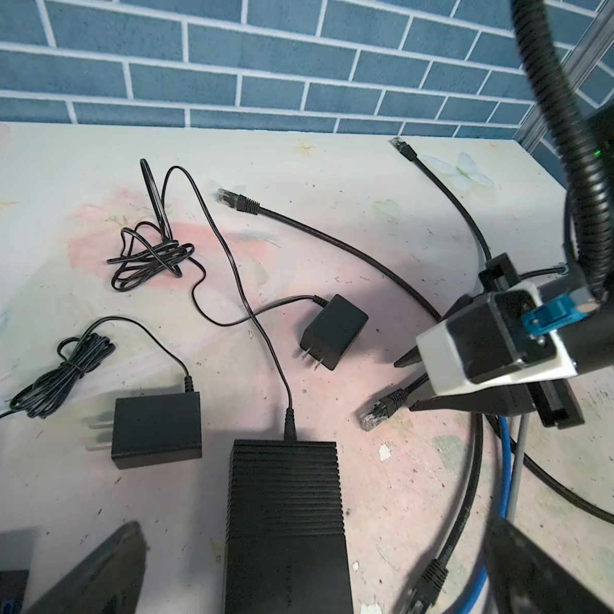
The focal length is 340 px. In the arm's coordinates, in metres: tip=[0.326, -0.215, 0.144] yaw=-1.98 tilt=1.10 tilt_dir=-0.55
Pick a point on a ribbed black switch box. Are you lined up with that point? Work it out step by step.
Ribbed black switch box: at (285, 527)
Spot straight below the gripper: (253, 567)
Offset right in the picture ≈ 0.016 m
Offset up in the picture ≈ 0.018 m
Picture right, in the arm's axes = (cos(yaw), sin(yaw)) = (cos(-1.98), sin(-1.98)) = (-0.398, -0.917)
Picture up, in the arm's axes = (-sin(yaw), cos(yaw)) = (0.917, -0.398)
Move = offset right · picture right + offset up · picture up = 0.016 · (-0.398, -0.917) + 0.018 · (0.917, -0.398) = (0.010, -0.022) m
Target = tip + move = (0.326, -0.215) + (0.010, -0.022) = (0.336, -0.237) m
Distance to move = √(0.010² + (-0.022)²) = 0.024 m
Lined up (within 0.02 m)? 0.024 ≥ 0.02, so no
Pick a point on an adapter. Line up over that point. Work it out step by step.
Adapter: at (336, 325)
Spot straight below the gripper: (253, 567)
Offset right in the picture ≈ 0.054 m
Offset up in the picture ≈ 0.155 m
Picture right, in the arm's axes = (cos(yaw), sin(yaw)) = (cos(-1.98), sin(-1.98)) = (-0.398, -0.917)
Picture up, in the arm's axes = (-sin(yaw), cos(yaw)) = (0.917, -0.398)
Move = offset right · picture right + offset up · picture up = 0.054 · (-0.398, -0.917) + 0.155 · (0.917, -0.398) = (0.121, -0.111) m
Target = tip + move = (0.326, -0.215) + (0.121, -0.111) = (0.447, -0.326) m
Distance to move = √(0.121² + (-0.111)²) = 0.164 m
Lined up before moving (within 0.02 m)? 0.164 ≥ 0.02, so no
